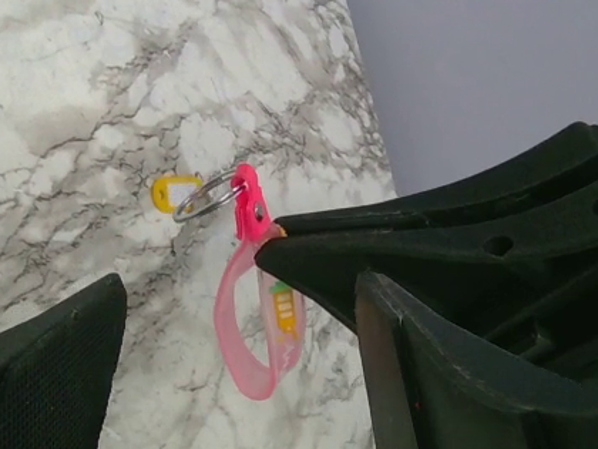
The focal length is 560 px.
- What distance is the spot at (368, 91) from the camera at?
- 71.9 cm
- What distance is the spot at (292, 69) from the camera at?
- 53.5 cm
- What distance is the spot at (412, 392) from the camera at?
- 9.7 cm
